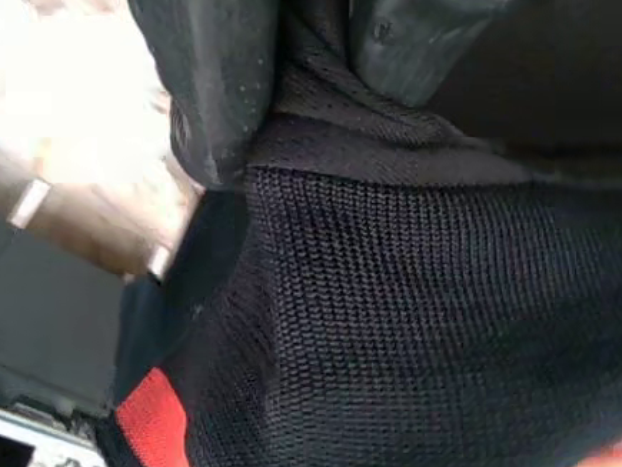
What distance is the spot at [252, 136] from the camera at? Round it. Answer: 8 centimeters
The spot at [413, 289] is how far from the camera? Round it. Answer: 8 centimeters
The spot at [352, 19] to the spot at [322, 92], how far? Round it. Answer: 1 centimeter
